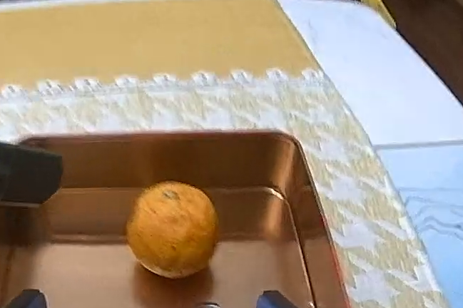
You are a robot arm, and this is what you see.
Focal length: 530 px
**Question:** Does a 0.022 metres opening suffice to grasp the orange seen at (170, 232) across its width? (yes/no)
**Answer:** no

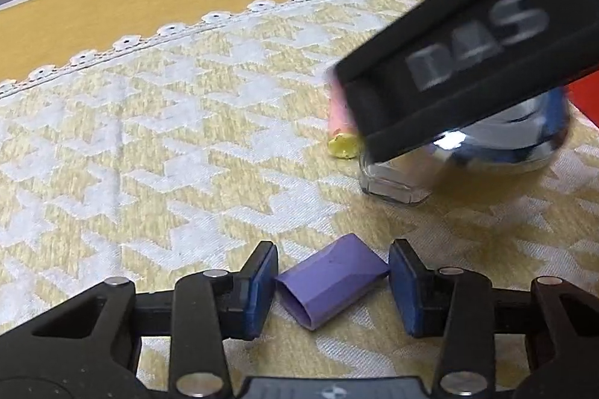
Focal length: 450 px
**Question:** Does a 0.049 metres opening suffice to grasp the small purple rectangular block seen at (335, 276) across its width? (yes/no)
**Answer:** yes

